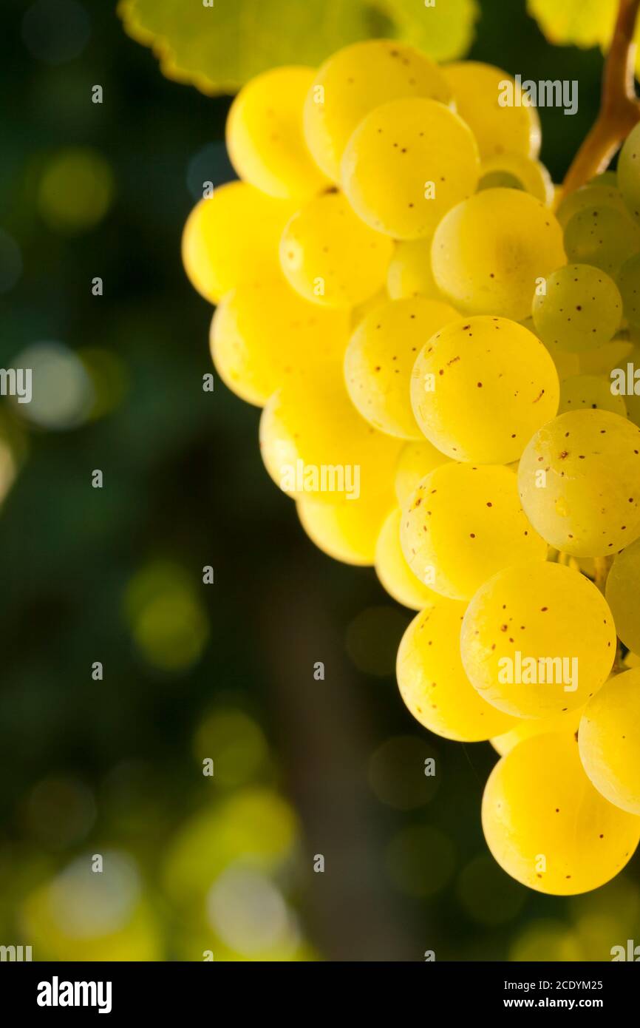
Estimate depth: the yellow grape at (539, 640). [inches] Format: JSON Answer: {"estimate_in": 5}
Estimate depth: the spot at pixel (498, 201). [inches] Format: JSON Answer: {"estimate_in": 6}
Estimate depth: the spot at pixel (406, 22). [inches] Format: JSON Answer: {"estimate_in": 8}
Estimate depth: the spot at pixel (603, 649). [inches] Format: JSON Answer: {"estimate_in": 5}
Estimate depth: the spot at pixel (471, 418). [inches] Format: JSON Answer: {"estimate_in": 5}
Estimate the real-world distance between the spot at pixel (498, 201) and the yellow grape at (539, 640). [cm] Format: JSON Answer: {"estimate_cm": 5}
